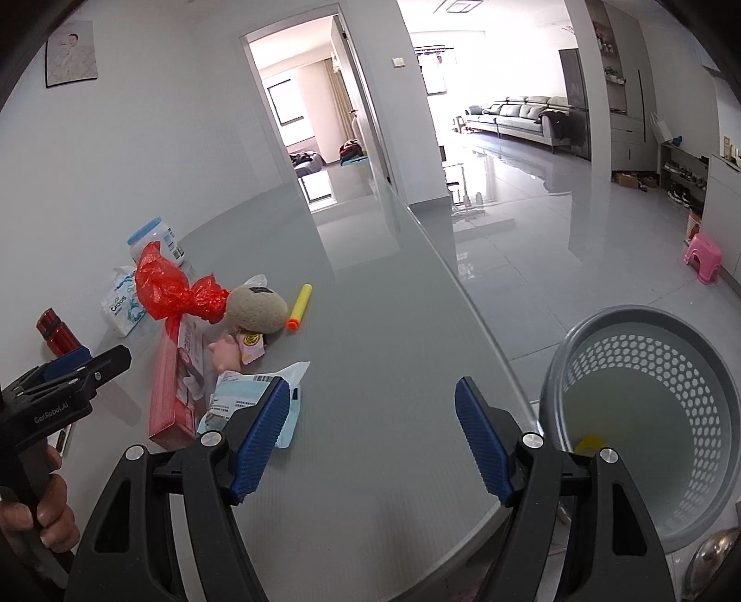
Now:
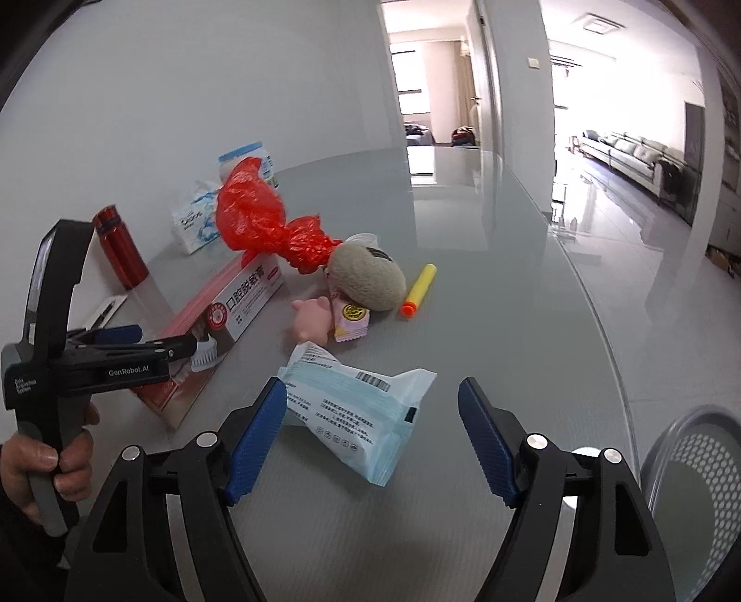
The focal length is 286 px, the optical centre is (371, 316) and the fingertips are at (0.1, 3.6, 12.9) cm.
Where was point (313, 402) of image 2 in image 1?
[230, 405]
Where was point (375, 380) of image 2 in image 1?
[270, 378]
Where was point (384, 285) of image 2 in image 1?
[266, 312]
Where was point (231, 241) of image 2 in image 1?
[153, 311]
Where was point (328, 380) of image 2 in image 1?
[237, 388]
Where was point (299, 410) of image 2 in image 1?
[224, 415]
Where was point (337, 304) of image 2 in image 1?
[240, 337]
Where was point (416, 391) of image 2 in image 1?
[296, 377]
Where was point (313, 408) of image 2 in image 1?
[231, 409]
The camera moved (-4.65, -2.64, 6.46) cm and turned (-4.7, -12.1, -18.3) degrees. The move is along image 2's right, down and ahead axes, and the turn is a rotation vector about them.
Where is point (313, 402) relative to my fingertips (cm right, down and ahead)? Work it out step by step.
In image 1: (230, 405)
Lens distortion: large, but it has little effect on this depth
With the camera's turn undone = (230, 405) rotated by (4.7, 12.1, 18.3) degrees = (285, 339)
Disparity in y = 339 - 402 = -63 px
Pixels from centre = 339 - 316 = 23 px
Depth = (focal length × move down - pixels from centre × move ahead) / disparity = (286 × (-2.64) - 23 × 6.46) / (-63) = (-755.04 - 148.58) / (-63) = -903.62 / (-63) = 14.3 cm
Right of the camera ≈ -3.1 cm
Down from the camera ≈ 4.5 cm
Offset = (right, down, depth) - fingertips = (-3.1, 4.5, 14.3) - (0.1, 3.6, 12.9) = (-3.2, 0.9, 1.4) cm
Is that point where the fingertips would close? maybe
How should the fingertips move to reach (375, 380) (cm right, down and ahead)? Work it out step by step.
In image 1: (270, 378)
Lens distortion: too large to triangulate
Depth by eye ≈ 15.6 cm
Right of the camera = (x - centre x) × depth / focal length = (375 - 371) × 15.6 / 286 = 0.2 cm
Down from the camera = (y - centre y) × depth / focal length = (380 - 316) × 15.6 / 286 = 3.5 cm
Offset = (right, down, depth) - fingertips = (0.2, 3.5, 15.6) - (0.1, 3.6, 12.9) = (0.1, -0.1, 2.7) cm
Is that point where the fingertips would close? no
